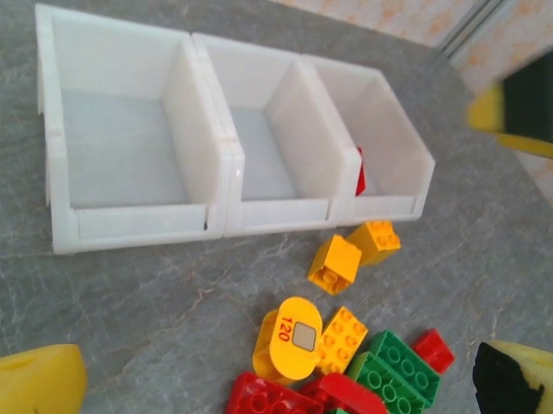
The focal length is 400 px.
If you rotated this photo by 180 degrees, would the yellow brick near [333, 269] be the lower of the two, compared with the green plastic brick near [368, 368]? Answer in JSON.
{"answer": "yes"}
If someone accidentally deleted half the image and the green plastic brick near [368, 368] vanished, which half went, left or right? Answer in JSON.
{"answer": "right"}
